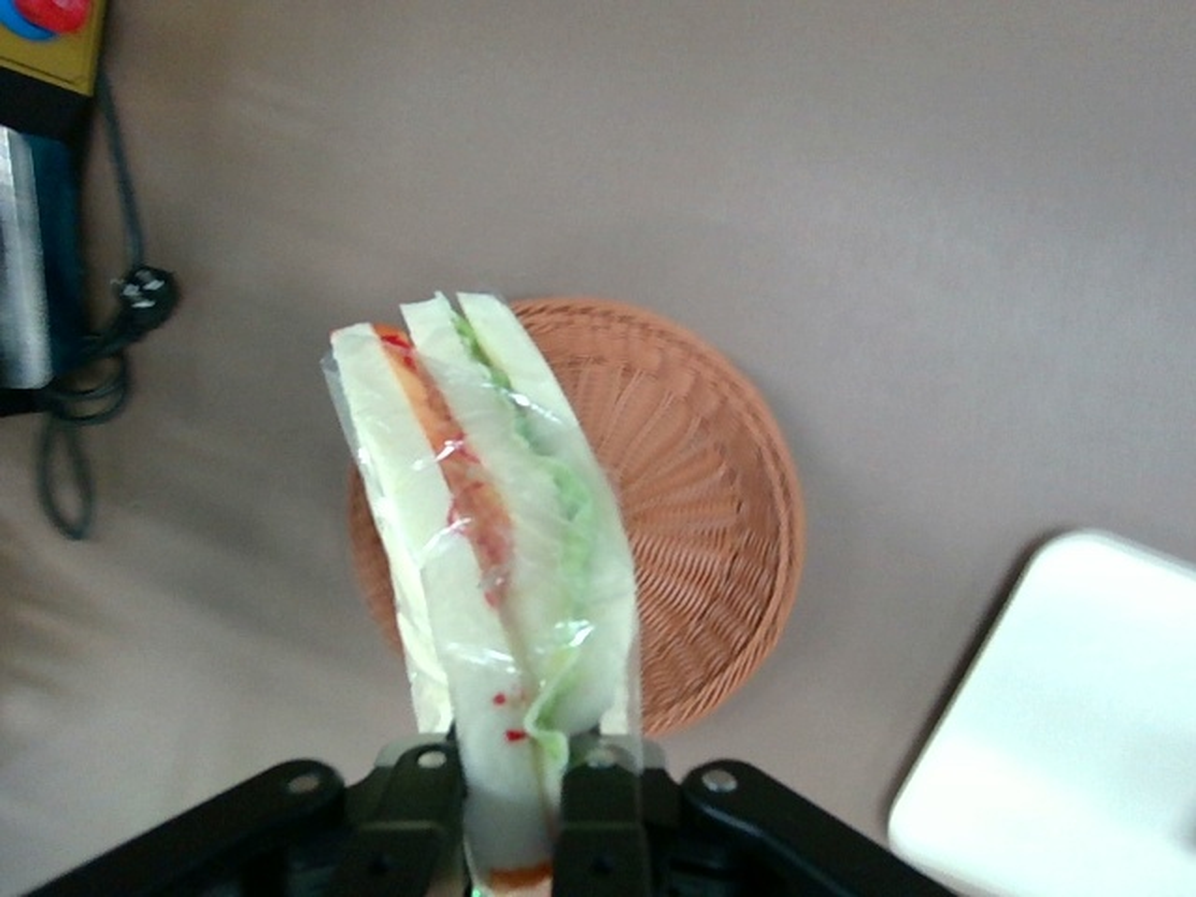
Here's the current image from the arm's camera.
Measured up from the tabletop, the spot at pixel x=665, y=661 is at 1.0 inches.
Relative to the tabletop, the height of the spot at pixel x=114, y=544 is 0.0 inches.
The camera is 18.9 inches above the tabletop.
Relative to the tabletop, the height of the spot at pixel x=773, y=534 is 1.8 inches.
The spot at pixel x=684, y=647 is 0.9 inches above the tabletop.
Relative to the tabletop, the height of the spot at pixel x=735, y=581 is 0.8 inches.
